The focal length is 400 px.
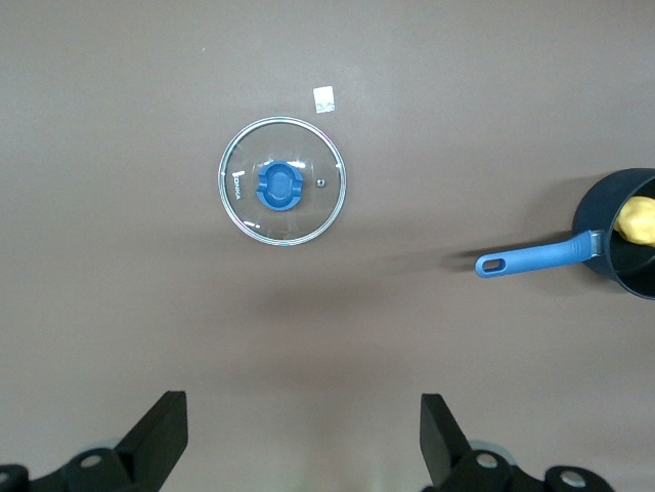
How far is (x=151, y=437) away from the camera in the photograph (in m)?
0.120

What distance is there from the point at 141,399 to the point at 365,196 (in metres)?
0.466

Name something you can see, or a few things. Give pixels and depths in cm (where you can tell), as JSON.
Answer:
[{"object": "lid", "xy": [284, 181], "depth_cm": 49.7}, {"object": "pot", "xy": [616, 236]}, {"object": "small white tag", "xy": [324, 98], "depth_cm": 51.1}]

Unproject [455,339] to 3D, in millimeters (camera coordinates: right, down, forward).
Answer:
(191, 136, 604)

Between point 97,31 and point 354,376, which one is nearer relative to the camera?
point 97,31

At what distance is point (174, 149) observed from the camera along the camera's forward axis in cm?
52.2

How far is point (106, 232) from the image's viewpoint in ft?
1.796

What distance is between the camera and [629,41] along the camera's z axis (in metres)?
0.504

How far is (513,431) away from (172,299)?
1.899 ft

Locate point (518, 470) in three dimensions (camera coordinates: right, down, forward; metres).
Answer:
(0.050, 0.059, 0.106)

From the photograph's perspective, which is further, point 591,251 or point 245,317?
point 245,317

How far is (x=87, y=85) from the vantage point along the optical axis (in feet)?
1.635

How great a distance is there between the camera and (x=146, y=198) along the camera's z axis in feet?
1.763

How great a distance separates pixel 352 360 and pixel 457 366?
165 mm

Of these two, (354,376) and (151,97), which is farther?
(354,376)

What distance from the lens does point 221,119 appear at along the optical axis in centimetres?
51.4

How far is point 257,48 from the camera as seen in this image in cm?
49.4

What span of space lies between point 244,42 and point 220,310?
1.187ft
